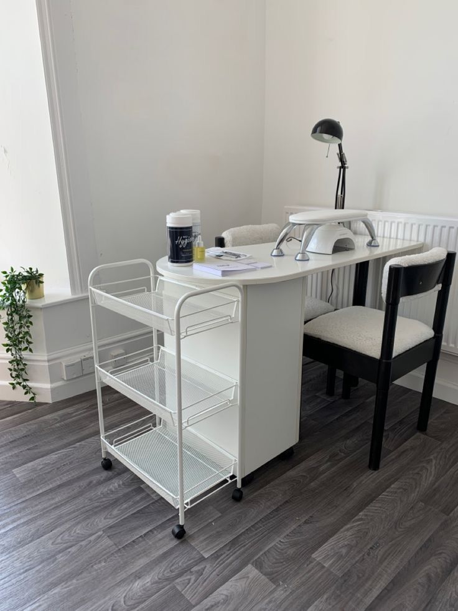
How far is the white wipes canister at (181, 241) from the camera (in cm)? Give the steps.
Edges: (178, 211), (181, 265)
True size ≈ 17.8 cm
Apparent size = √((181 − 178)² + (265 − 211)²) = 54 px
Focal length ≈ 450 px
Distance from the camera = focal length × true size / apparent size = 450 × 17.8 / 54 = 148.3 cm
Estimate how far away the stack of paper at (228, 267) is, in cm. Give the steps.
Edges: (193, 266), (271, 266)
True size ≈ 26.6 cm
Apparent size = 271 − 193 = 78 px
Distance from the camera = focal length × true size / apparent size = 450 × 26.6 / 78 = 153.5 cm
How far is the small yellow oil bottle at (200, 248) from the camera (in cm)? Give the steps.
Edges: (199, 234), (199, 262)
True size ≈ 10.2 cm
Apparent size = 262 − 234 = 28 px
Distance from the camera = focal length × true size / apparent size = 450 × 10.2 / 28 = 163.9 cm
